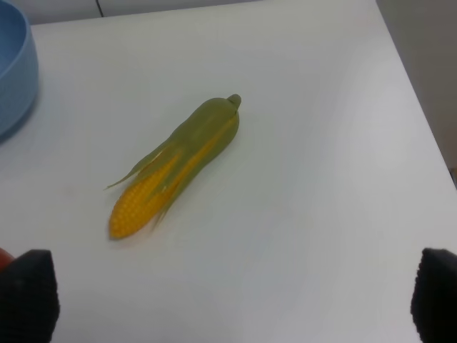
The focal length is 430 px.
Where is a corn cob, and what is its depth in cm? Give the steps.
Location: (171, 167)
Endpoints: (109, 225), (238, 111)
Size in pixels = √((238 - 109)² + (225 - 111)²) = 172 px
Physical size ≈ 17.3 cm
Distance from the camera = focal length × physical size / size in pixels = 430 × 17.3 / 172 = 43.2 cm
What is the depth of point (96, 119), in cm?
51.5
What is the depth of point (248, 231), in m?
0.41
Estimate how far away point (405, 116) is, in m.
0.48
